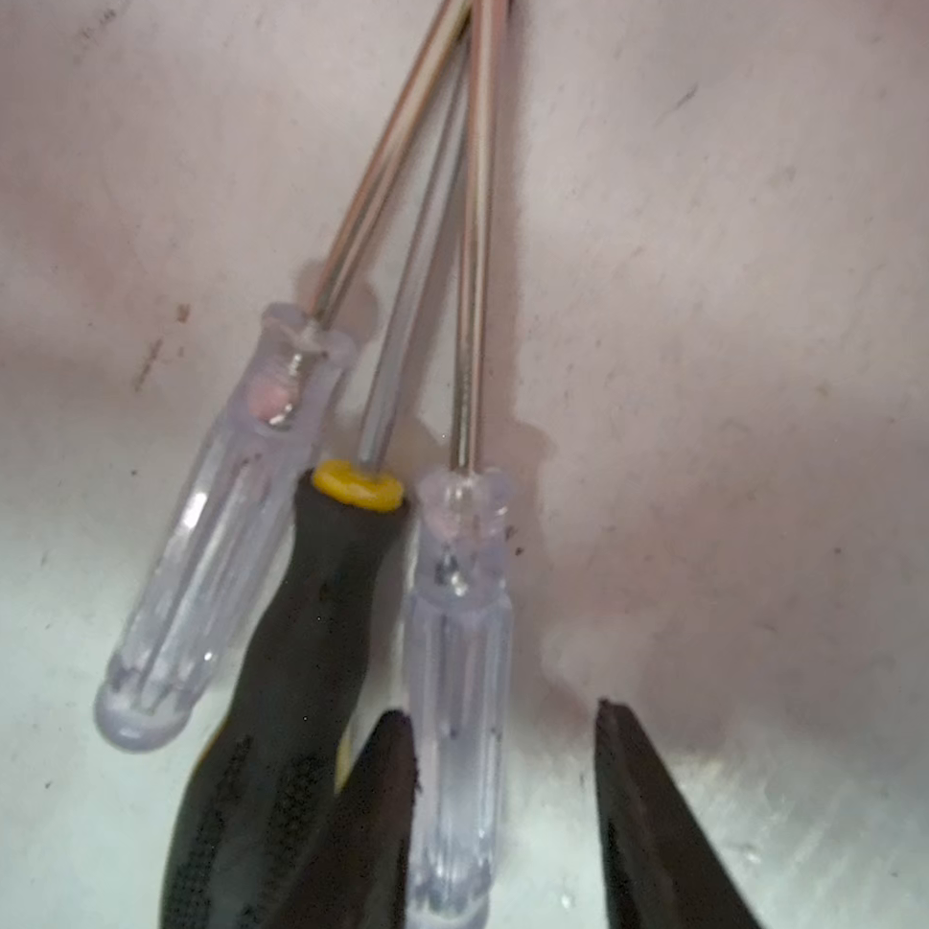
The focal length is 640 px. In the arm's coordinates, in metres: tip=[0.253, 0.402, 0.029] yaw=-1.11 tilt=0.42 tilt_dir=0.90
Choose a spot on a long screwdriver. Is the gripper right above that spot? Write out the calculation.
Long screwdriver: pixel (210, 572)
Going straight down, the gripper lands at: (505, 684)
Gap right in the picture ≈ -0.049 m
Gap up in the picture ≈ 0.019 m
Picture right, in the arm's axes = (cos(yaw), sin(yaw)) = (cos(-1.11), sin(-1.11)) = (0.445, -0.896)
Picture up, in the arm's axes = (-sin(yaw), cos(yaw)) = (0.896, 0.445)
Move = gap right × picture right + gap up × picture up = -0.049 × (0.445, -0.896) + 0.019 × (0.896, 0.445) = (-0.005, 0.052) m
Target = tip + move = (0.253, 0.402) + (-0.005, 0.052) = (0.248, 0.454) m
Length of the move = √((-0.005)² + 0.052²) = 0.052 m
Lined up (within 0.02 m)? 0.052 ≥ 0.02, so no
